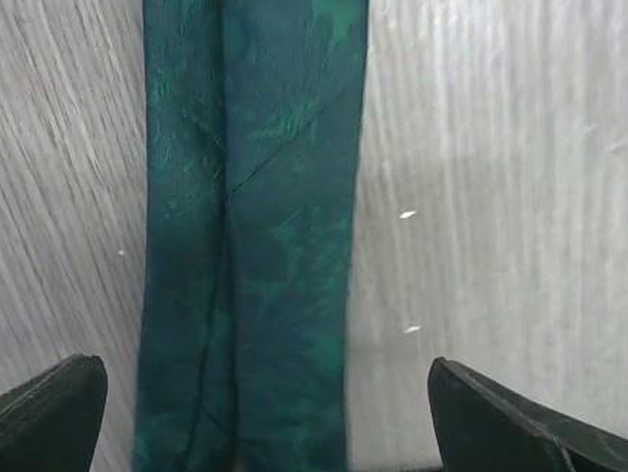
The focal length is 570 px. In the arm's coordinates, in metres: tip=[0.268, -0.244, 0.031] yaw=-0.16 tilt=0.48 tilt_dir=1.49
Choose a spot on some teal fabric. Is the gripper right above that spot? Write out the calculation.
Teal fabric: pixel (257, 36)
Where the gripper would land: (266, 370)
Gap right in the picture: about -0.003 m
Gap up in the picture: about 0.080 m
Picture right, in the arm's axes = (cos(yaw), sin(yaw)) = (cos(-0.16), sin(-0.16)) = (0.987, -0.159)
Picture up, in the arm's axes = (-sin(yaw), cos(yaw)) = (0.159, 0.987)
Move = gap right * picture right + gap up * picture up = -0.003 * (0.987, -0.159) + 0.080 * (0.159, 0.987) = (0.010, 0.079) m
Target = tip + move = (0.268, -0.244) + (0.010, 0.079) = (0.278, -0.165) m
Distance to move = sqrt(0.010^2 + 0.079^2) = 0.080 m
Lined up (within 0.02 m)? 0.080 >= 0.02, so no
